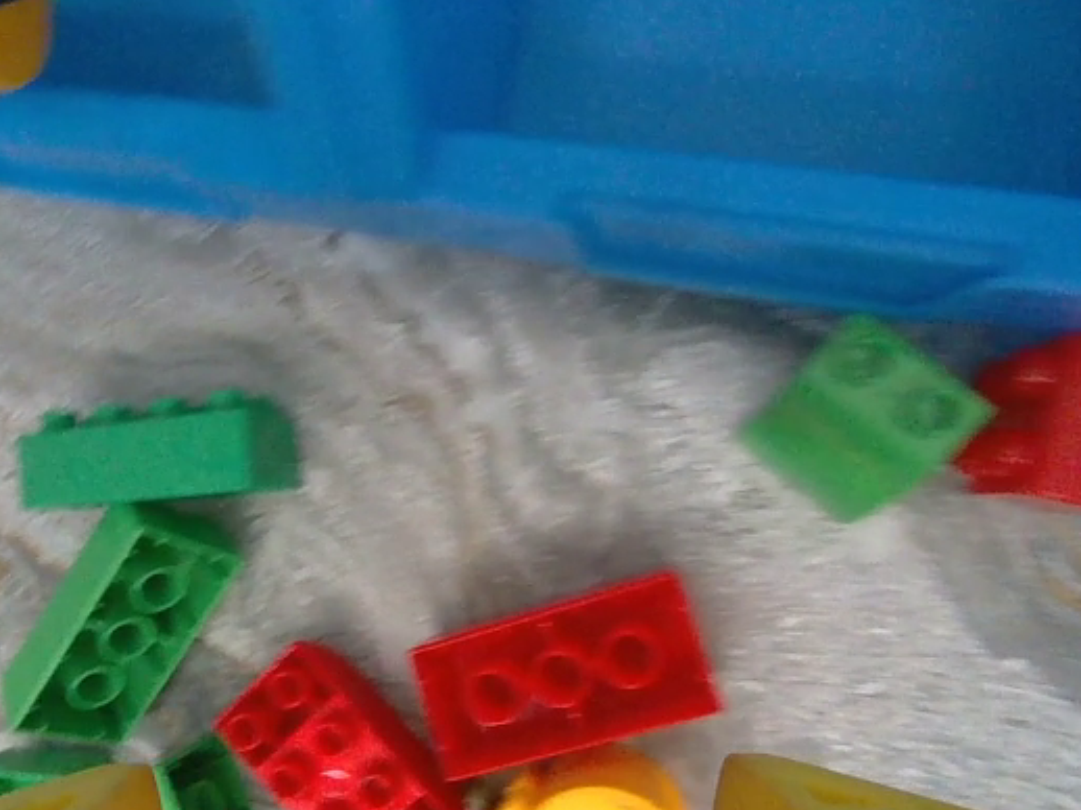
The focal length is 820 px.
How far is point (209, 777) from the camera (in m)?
0.217
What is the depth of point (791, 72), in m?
0.187
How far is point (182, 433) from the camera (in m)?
0.193
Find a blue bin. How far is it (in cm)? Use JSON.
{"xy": [879, 151], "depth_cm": 18.2}
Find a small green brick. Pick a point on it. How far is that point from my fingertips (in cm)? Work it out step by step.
Where the fingertips would meet: at (439, 800), depth ~ 9.3 cm
Small green brick: at (875, 416), depth ~ 16.0 cm
Ahead = object depth - fingertip depth = 16.0 - 9.3 = 6.7 cm
Right of the fingertips ~ 8.7 cm
Down from the fingertips ~ -5.0 cm
Distance = sqrt(ahead**2 + right**2 + down**2) = sqrt(6.7**2 + 8.7**2 + (-5.0)**2) = 12.1 cm
